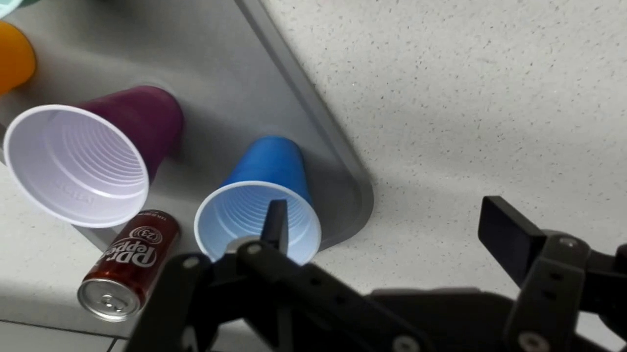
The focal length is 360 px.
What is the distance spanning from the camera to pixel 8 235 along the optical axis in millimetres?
421

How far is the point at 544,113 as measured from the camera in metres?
0.340

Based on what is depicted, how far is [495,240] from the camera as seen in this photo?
148 millimetres

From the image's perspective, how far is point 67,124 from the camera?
261 mm

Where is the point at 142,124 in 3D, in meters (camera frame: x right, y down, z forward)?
(-0.126, -0.034, 0.258)

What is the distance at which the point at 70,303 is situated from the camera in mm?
472

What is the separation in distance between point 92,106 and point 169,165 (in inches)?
5.58

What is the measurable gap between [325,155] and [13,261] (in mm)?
409

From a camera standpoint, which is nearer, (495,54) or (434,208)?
(495,54)

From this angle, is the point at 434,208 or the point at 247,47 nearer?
the point at 247,47

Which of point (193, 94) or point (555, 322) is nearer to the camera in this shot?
point (555, 322)

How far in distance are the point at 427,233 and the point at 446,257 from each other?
0.045m

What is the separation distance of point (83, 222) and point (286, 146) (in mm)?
170

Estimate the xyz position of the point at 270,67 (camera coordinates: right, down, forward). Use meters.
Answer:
(-0.042, -0.094, 0.321)

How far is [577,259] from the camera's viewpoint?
10.4 centimetres

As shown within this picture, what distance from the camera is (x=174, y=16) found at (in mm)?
303

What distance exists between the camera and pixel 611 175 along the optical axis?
0.369 metres
